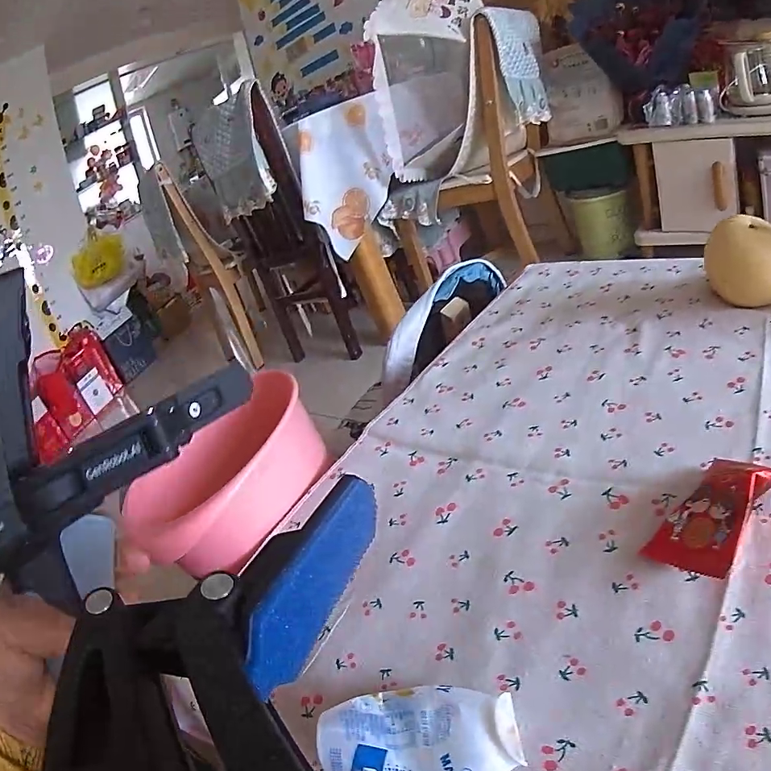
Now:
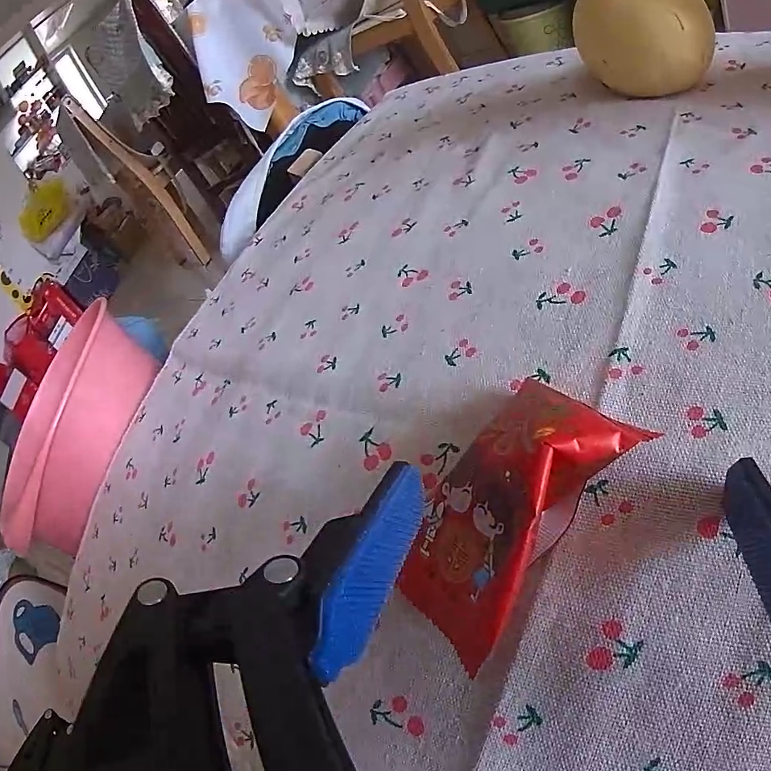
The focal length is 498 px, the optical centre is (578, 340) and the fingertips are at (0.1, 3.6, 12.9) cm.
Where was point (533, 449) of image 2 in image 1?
[745, 475]
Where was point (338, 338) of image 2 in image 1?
[564, 438]
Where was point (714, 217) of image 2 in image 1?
out of view
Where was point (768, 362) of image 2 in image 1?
out of view
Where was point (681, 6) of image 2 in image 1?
out of view
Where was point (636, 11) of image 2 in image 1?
[747, 250]
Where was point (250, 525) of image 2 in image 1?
[513, 546]
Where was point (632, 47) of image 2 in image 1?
[742, 273]
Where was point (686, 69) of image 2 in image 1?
out of view
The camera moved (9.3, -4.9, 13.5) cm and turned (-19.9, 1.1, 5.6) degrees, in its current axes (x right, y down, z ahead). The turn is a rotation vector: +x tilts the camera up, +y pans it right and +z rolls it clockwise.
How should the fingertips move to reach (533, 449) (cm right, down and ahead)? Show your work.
Same point in image 1: (745, 475)
Lens distortion: too large to triangulate
Depth by eye ~ 11.2 cm
Right of the camera = (x - centre x) * depth / focal length = (533 - 578) * 11.2 / 498 = -1.0 cm
Down from the camera = (y - centre y) * depth / focal length = (449 - 340) * 11.2 / 498 = 2.5 cm
From the fingertips = (right, down, depth) - fingertips = (-1.0, 2.5, 11.2) - (0.1, 3.6, 12.9) = (-1.1, -1.1, -1.7) cm
Between the fingers? maybe
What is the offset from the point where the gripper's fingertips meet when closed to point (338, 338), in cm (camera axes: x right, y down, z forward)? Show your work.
Same point in image 1: (564, 438)
Lens distortion: too large to triangulate
Depth by eye ~ 20.5 cm
Right of the camera ~ -10.8 cm
Down from the camera ~ -0.1 cm
From the fingertips = (right, down, depth) - fingertips = (-10.8, -0.1, 20.5) - (0.1, 3.6, 12.9) = (-10.9, -3.7, 7.6) cm
Between the fingers? no
